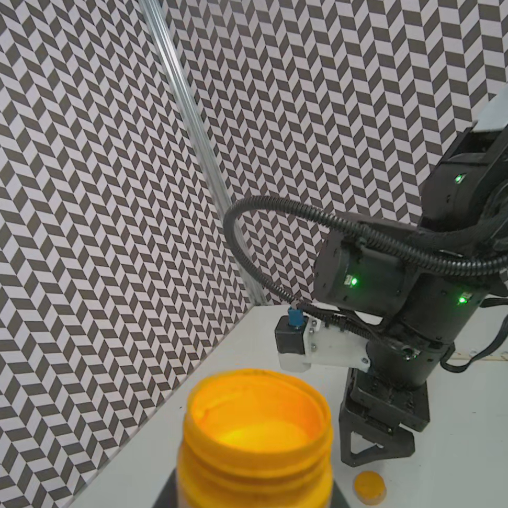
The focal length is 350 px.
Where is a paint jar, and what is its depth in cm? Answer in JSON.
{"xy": [255, 477], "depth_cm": 6.4}
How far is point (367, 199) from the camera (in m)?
0.705
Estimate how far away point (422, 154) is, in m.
0.619
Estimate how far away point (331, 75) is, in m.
0.643
